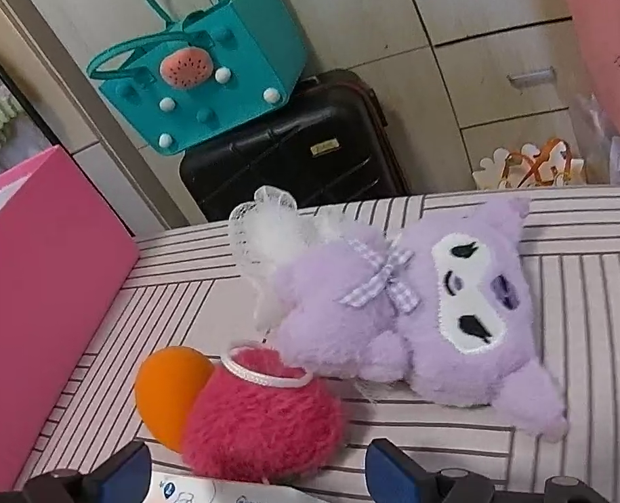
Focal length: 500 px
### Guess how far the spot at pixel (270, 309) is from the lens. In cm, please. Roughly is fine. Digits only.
22

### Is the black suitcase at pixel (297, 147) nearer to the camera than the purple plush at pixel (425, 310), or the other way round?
purple plush

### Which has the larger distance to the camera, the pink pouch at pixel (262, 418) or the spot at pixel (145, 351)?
spot at pixel (145, 351)

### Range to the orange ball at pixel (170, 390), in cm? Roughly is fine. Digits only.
21

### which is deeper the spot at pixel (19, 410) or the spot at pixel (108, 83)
spot at pixel (108, 83)

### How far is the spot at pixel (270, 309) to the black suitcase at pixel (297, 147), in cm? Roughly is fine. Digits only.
65

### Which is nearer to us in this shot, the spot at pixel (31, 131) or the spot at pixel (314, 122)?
spot at pixel (314, 122)

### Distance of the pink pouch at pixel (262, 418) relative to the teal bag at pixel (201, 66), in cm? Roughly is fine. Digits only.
71

